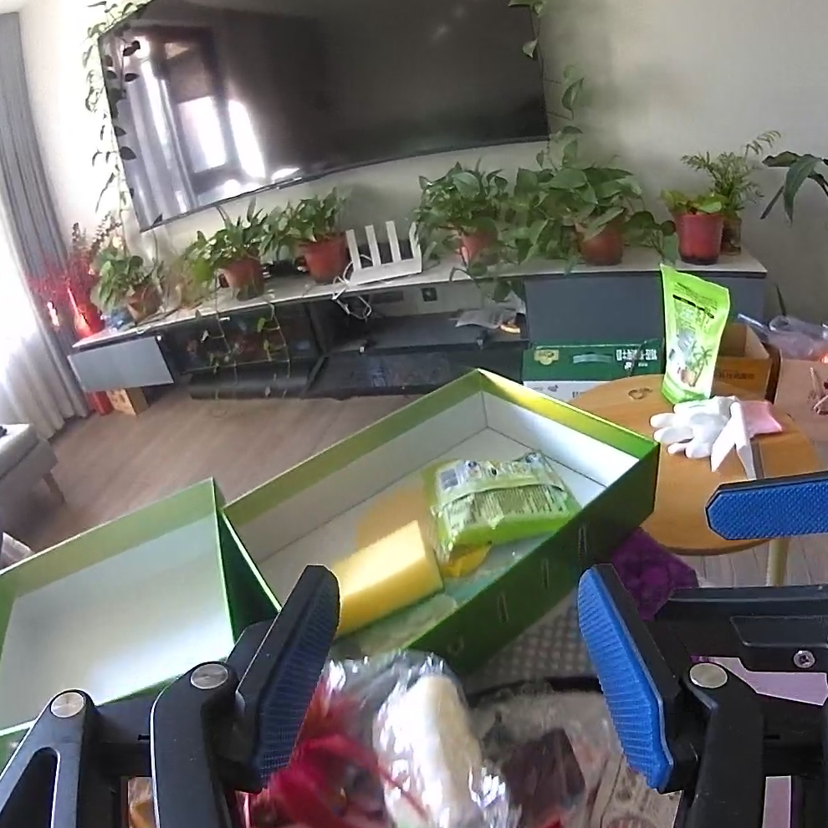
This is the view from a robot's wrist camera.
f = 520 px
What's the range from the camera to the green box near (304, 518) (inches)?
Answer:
Approximately 16.8 inches.
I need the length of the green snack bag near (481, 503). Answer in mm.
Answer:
Best guess, 108 millimeters.
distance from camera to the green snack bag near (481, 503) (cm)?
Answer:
39.2 centimeters.
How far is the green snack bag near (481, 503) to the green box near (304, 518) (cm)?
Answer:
Best guess: 15.6 centimeters.
